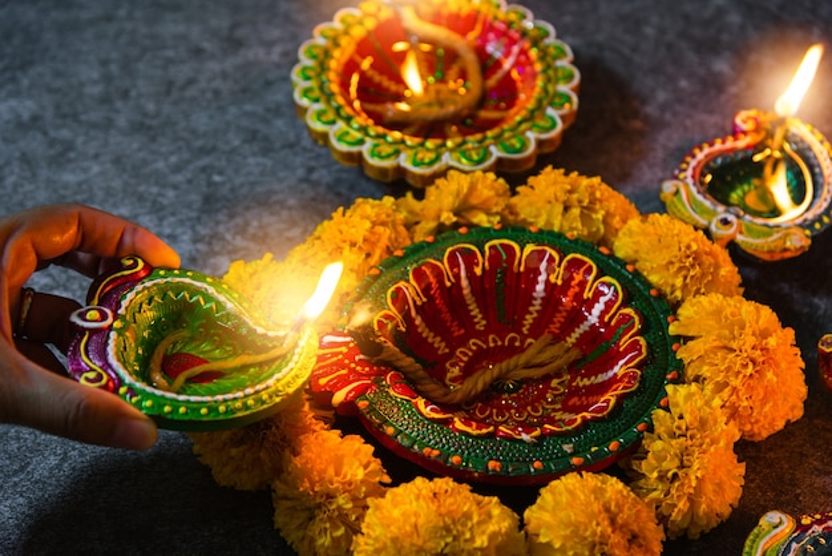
i need the depth for the green and white painted diya near (185, 347)
Give it in meters. Just the number. 0.498
what length is the green and white painted diya near (185, 347)
Give it in meters. Just the number. 0.080
